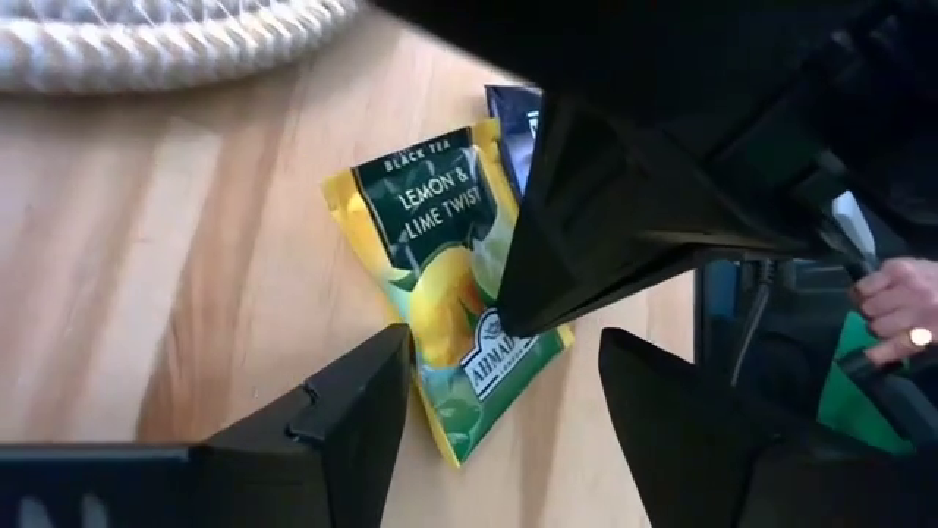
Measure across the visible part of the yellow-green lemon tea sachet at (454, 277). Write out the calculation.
Physical span ≈ 7.0 cm
Endpoints: (407, 148), (504, 412)
Span in pixels = √((504 - 407)² + (412 - 148)²) = 281 px
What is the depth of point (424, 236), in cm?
10.7
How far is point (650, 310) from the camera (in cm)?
19.0
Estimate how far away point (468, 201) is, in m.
0.117
